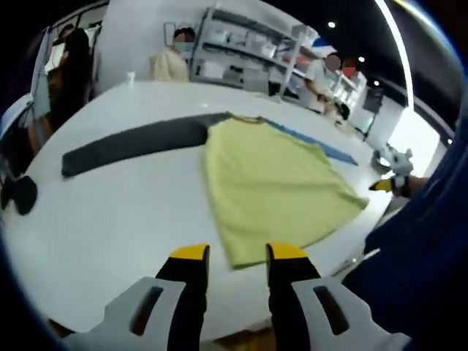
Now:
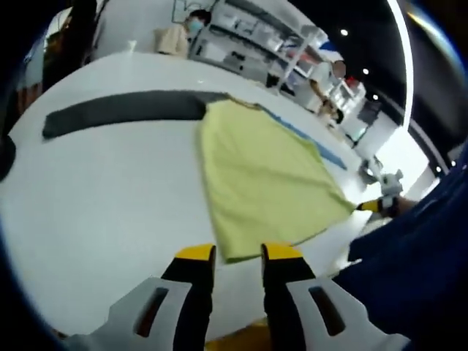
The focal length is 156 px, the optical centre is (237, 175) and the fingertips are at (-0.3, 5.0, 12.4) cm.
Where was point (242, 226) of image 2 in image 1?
[249, 238]
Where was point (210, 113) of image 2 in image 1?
[212, 136]
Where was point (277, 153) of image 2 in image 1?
[280, 164]
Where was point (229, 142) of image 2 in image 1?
[233, 161]
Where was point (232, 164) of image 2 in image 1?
[235, 183]
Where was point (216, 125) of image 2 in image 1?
[219, 147]
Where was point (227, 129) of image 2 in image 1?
[230, 149]
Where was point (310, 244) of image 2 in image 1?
[317, 246]
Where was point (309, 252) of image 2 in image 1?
[315, 255]
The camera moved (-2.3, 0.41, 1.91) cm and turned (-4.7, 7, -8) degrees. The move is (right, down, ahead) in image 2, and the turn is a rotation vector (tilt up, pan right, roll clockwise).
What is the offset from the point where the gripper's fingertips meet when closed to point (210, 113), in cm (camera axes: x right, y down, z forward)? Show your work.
In image 1: (212, 136)
Lens distortion: too large to triangulate
Depth: about 26.1 cm
Right of the camera: about -4.9 cm
Down from the camera: about -11.1 cm
Offset = (right, down, depth) - fingertips = (-4.9, -11.1, 26.1) - (-0.3, 5.0, 12.4) = (-4.6, -16.1, 13.7) cm
Would the fingertips close on that exact spot? no
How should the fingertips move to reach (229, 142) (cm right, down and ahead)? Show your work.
In image 1: (233, 161)
Lens distortion: too large to triangulate
Depth: about 24.3 cm
Right of the camera: about -1.2 cm
Down from the camera: about -5.3 cm
Offset = (right, down, depth) - fingertips = (-1.2, -5.3, 24.3) - (-0.3, 5.0, 12.4) = (-0.9, -10.3, 11.9) cm
Would the fingertips close on that exact spot? no
